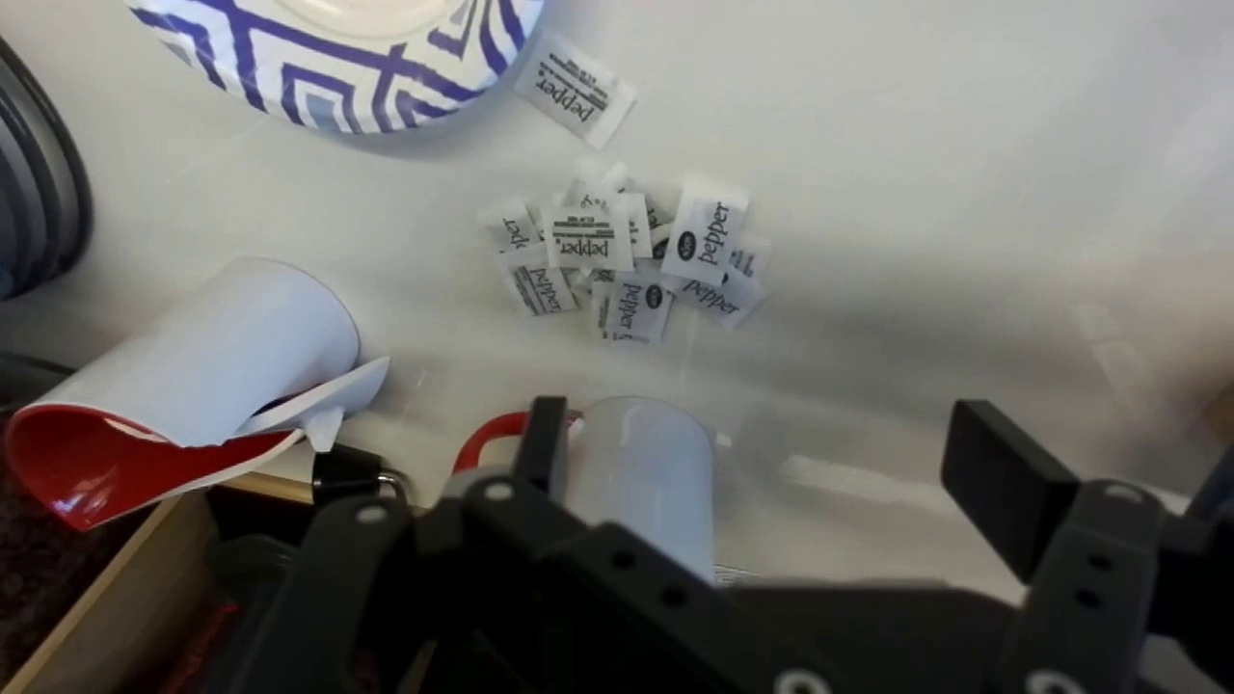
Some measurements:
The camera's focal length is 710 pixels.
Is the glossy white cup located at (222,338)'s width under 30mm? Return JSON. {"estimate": false}
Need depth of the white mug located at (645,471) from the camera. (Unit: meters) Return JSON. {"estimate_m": 0.293}
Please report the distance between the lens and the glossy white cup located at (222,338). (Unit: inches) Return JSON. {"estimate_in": 11.0}
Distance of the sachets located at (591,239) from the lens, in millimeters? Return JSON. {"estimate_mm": 281}
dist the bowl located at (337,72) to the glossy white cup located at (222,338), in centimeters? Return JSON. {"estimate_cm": 11.6}
